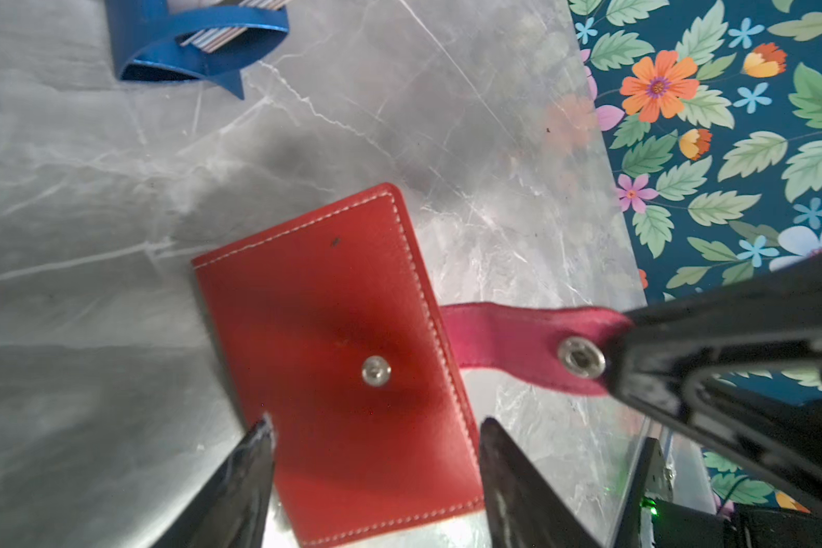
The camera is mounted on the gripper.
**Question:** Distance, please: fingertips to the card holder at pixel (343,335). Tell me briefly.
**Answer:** 29 millimetres from the fingertips.

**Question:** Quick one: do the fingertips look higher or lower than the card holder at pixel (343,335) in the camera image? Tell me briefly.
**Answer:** The fingertips are lower in the camera image.

